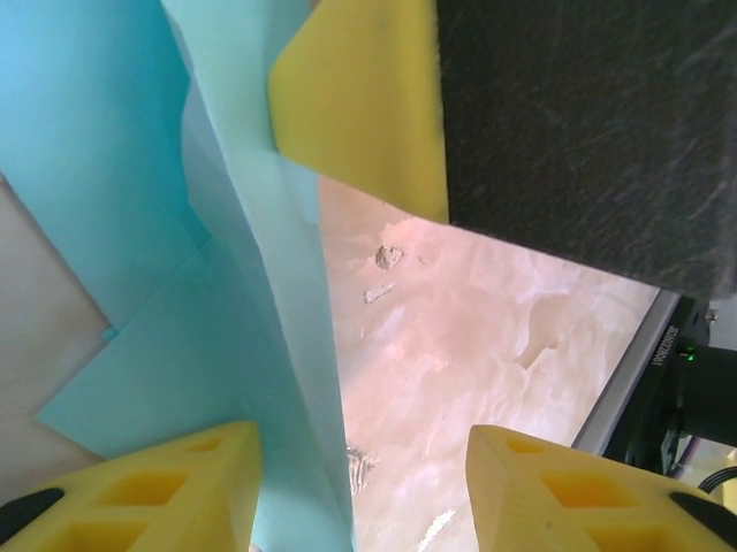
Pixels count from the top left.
* **gripper-frame offset to the blue paper at (96, 83) (millimeters):** 44 to the left, 69 up and 10 forward
